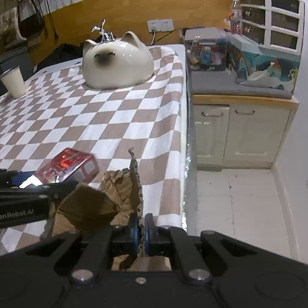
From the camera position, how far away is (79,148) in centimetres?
27.8

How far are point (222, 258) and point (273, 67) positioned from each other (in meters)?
0.97

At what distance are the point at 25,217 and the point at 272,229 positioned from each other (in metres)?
1.08

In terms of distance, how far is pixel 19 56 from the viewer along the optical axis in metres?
1.18

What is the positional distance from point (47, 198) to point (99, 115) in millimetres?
228

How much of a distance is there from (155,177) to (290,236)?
3.178 feet

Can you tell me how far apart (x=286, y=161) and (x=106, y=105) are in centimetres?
100.5

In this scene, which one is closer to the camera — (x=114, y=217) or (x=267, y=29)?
(x=114, y=217)

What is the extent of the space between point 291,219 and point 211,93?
2.439 ft

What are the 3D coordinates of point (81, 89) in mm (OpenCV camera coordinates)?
(-177, -162, 452)

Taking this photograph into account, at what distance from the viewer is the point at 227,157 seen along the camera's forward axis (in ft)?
3.63

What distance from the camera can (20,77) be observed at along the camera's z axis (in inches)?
20.76

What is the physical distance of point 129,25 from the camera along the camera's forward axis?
3.801ft

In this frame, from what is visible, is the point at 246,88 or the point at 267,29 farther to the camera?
the point at 246,88

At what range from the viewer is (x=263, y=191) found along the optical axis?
102.8cm

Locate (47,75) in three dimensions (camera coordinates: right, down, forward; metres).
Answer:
(-0.372, -0.289, 0.595)

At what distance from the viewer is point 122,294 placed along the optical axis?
44 millimetres

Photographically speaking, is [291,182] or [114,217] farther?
[291,182]

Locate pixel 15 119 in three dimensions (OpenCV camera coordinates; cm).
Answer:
(-34.9, -9.5, 41.2)

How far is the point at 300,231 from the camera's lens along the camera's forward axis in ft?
2.28

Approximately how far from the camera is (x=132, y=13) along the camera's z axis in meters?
1.10

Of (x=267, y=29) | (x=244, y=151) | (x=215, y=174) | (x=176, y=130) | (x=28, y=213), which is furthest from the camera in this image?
(x=215, y=174)

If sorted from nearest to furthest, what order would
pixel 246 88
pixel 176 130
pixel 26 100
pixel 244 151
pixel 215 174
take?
pixel 176 130 → pixel 26 100 → pixel 246 88 → pixel 244 151 → pixel 215 174
